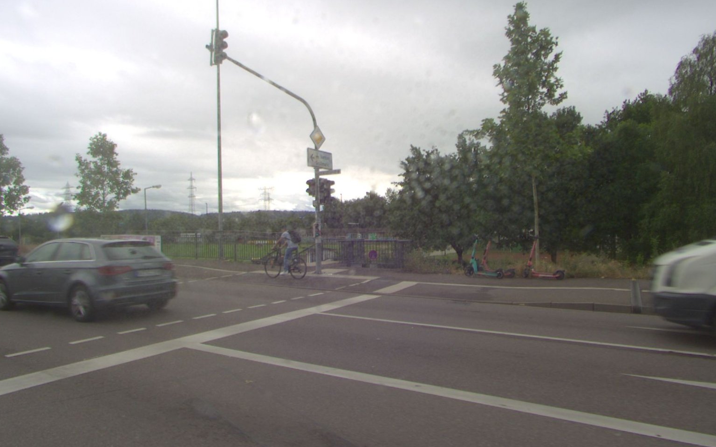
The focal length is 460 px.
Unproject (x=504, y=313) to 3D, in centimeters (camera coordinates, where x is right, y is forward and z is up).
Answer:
(279, 886, -165)

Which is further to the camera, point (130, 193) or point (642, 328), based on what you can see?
point (130, 193)

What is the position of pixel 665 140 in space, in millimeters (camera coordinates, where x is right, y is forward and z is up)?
(22574, 34829, 5878)

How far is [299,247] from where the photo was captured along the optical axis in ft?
47.1

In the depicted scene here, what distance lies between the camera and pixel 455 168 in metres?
45.8

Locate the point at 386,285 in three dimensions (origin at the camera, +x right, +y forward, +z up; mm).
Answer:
(788, 12908, -1668)

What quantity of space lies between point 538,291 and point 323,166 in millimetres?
8094

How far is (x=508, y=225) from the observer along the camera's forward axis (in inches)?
1549

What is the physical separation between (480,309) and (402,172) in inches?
1406

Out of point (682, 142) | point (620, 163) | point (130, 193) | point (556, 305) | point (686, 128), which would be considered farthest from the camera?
point (620, 163)

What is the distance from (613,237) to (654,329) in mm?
40254

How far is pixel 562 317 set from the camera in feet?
27.7

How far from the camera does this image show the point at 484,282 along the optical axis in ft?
42.9

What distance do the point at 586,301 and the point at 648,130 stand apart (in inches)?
1643

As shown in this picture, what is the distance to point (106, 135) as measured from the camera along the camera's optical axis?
26235mm

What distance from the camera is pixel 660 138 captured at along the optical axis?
34948 millimetres

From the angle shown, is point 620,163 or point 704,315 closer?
point 704,315

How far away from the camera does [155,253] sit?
8.70 m

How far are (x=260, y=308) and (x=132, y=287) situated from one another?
2.55m

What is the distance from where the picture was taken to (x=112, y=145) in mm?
25917

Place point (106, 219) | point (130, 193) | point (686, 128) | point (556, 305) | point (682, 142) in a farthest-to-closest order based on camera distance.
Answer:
point (682, 142), point (686, 128), point (130, 193), point (106, 219), point (556, 305)

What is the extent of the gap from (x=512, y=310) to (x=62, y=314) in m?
8.76

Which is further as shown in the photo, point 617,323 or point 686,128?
point 686,128
